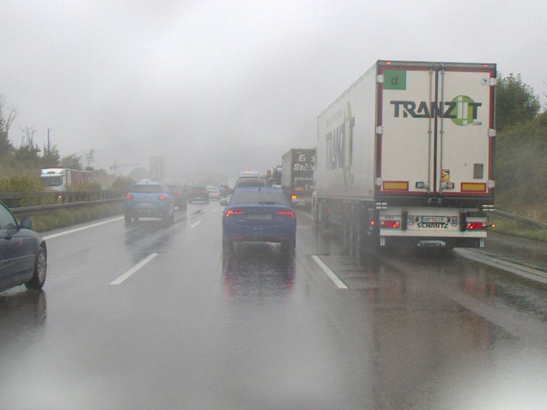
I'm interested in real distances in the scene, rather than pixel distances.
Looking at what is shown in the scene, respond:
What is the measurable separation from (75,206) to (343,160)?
1850 cm

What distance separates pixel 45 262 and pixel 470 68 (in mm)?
10058

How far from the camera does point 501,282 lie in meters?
18.1

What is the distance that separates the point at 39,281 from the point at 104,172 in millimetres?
63557

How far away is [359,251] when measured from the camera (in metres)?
18.2

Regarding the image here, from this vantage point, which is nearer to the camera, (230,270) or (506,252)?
(506,252)

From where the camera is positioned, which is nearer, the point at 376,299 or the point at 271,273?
the point at 376,299

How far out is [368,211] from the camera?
18176 mm

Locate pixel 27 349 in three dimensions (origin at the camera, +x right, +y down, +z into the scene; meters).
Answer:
(-2.27, 1.27, 7.95)

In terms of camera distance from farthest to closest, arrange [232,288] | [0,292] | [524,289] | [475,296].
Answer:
[232,288] → [524,289] → [475,296] → [0,292]

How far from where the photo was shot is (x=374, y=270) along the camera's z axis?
1809 cm

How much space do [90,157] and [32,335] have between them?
221 ft

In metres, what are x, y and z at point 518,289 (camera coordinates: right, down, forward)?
(5.11, 1.67, 17.92)

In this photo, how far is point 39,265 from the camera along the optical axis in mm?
12263

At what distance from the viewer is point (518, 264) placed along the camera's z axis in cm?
1785

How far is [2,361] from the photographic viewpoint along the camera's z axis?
7498 millimetres

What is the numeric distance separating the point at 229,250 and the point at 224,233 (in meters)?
0.39

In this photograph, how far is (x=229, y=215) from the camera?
19.5 m

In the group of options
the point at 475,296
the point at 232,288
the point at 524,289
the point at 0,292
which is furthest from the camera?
the point at 232,288

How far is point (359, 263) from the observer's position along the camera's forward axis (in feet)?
59.6

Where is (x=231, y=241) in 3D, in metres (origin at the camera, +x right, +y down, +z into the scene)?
(-0.94, 0.78, 19.38)

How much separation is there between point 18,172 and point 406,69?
1460 cm

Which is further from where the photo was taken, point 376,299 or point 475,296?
point 376,299
